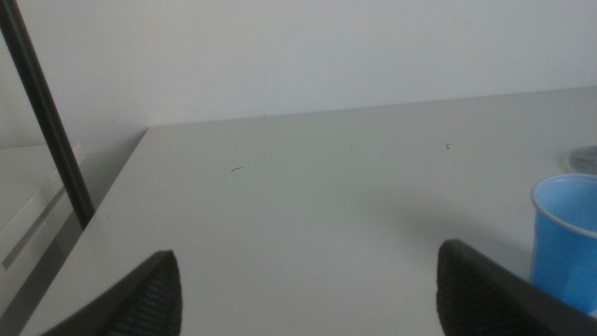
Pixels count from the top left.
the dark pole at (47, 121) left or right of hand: left
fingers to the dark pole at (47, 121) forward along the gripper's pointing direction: 32.6 cm
